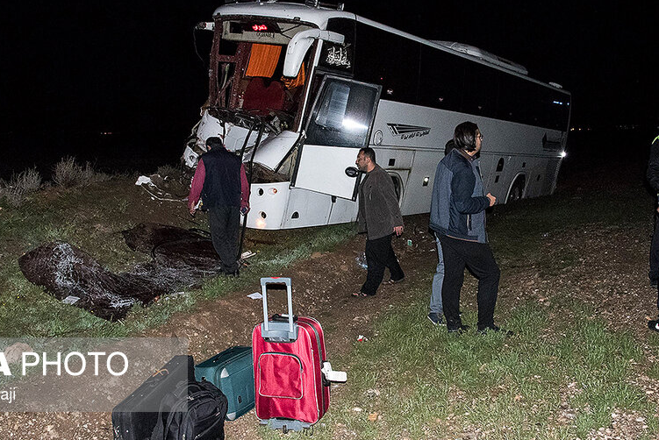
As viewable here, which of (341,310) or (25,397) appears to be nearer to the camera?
(25,397)

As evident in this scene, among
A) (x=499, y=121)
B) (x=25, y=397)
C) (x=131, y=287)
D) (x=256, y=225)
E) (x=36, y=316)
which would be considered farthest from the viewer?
(x=499, y=121)

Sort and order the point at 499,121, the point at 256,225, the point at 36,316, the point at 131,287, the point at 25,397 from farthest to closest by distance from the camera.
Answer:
the point at 499,121 → the point at 256,225 → the point at 131,287 → the point at 36,316 → the point at 25,397

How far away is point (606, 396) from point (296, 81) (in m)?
7.77

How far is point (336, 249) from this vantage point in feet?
31.7

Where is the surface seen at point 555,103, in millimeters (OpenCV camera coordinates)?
(6403, -3308, 17375)

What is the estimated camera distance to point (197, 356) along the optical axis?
6.11 meters

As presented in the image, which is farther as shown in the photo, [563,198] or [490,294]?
[563,198]

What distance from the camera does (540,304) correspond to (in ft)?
23.4

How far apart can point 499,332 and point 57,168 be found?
8.91 m

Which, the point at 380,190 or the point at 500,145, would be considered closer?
the point at 380,190

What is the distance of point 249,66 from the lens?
11.0 m

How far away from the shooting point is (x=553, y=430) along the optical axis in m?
4.56

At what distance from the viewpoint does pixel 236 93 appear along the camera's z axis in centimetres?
1103

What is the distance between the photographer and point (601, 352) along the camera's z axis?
5565mm

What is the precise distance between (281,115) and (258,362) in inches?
245

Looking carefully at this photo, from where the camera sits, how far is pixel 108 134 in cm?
3546

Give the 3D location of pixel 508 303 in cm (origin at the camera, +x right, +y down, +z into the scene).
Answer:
(211, 99, 727)

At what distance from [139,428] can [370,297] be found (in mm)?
4093

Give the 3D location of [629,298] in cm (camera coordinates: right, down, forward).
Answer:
(336, 88, 691)

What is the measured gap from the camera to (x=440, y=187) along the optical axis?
18.9ft

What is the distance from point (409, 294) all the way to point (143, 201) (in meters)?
5.30

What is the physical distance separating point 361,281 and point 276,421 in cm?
427
